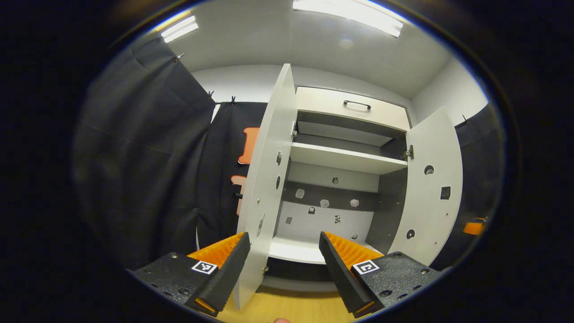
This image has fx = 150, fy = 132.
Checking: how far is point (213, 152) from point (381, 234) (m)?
1.174

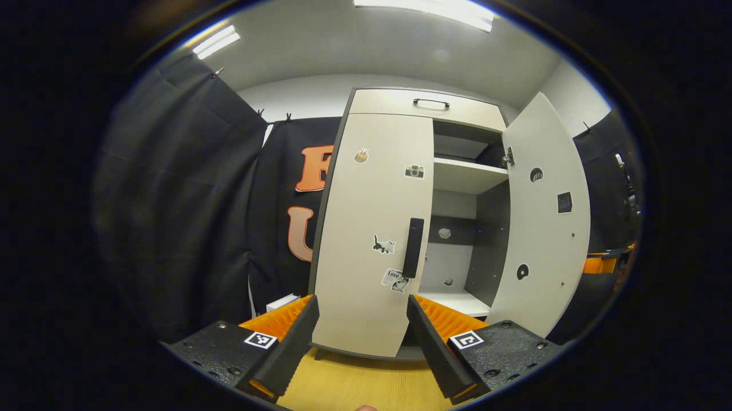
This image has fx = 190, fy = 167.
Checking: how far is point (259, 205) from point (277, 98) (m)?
1.719

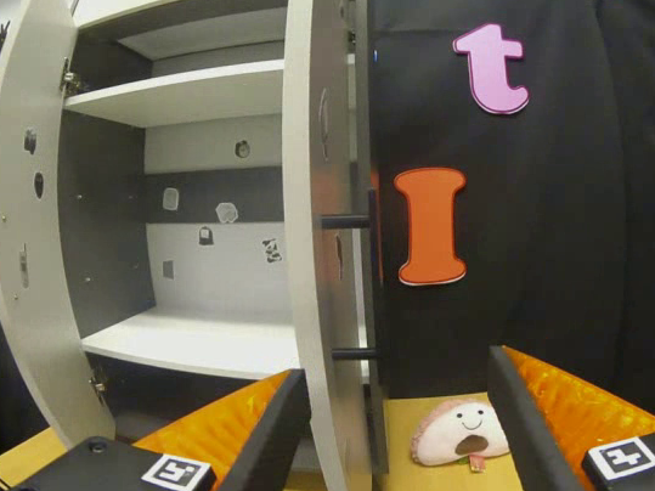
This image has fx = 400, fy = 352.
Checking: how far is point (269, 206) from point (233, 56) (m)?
0.360

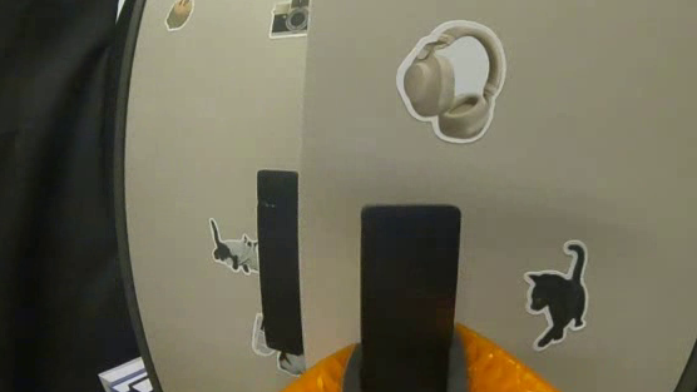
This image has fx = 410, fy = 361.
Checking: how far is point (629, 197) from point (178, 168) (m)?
0.342

